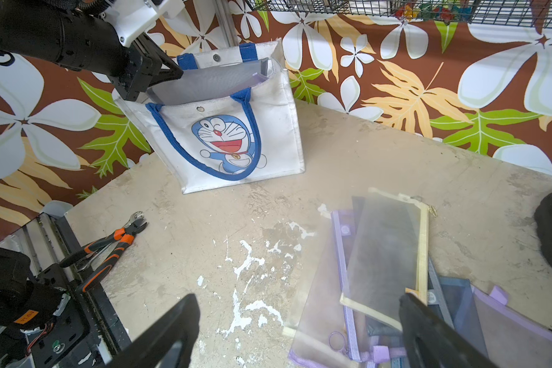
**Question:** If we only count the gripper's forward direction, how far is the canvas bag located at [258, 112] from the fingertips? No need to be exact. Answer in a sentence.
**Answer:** Ignoring sideways offset, the canvas bag is ahead of the fingertips along the gripper's axis by 0.35 m.

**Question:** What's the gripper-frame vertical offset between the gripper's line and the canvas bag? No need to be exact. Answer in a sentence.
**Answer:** In tool coordinates, the vertical delta from the gripper's pointing axis to the canvas bag is 0.03 m up.

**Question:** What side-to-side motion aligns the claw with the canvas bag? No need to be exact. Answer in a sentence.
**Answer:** The horizontal offset in the image from the tool tip to the canvas bag is 0.08 m left.

